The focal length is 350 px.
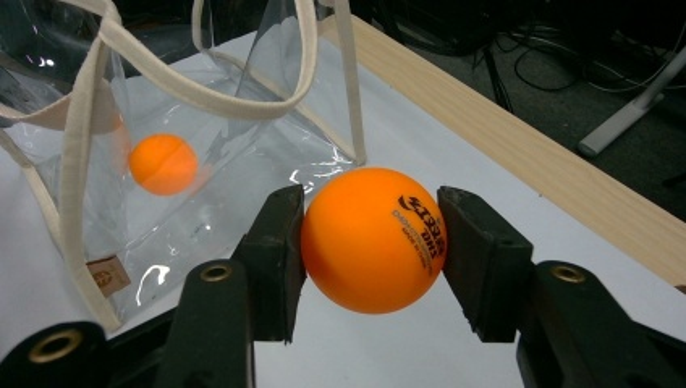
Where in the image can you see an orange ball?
(374, 240)

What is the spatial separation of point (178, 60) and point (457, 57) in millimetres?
1381

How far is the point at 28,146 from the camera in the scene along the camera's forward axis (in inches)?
13.32

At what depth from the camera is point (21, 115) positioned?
0.182 metres

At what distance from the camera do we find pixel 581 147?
3.931 feet

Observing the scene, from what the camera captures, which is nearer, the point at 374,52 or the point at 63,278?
the point at 63,278

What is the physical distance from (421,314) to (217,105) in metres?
0.203

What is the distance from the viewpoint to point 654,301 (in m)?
0.264

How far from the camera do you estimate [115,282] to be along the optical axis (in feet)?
0.793

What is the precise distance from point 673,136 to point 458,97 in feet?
4.398

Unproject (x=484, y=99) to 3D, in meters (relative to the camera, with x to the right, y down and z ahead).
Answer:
(0.176, -0.116, 0.434)

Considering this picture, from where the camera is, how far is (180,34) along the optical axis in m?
0.358

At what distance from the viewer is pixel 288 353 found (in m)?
0.243

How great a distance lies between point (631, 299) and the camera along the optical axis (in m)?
0.265

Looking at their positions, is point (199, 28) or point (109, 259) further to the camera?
point (199, 28)

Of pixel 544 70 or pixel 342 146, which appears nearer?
pixel 342 146

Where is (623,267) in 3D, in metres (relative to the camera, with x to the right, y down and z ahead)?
(0.226, 0.060, 0.280)

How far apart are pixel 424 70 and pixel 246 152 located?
0.873ft
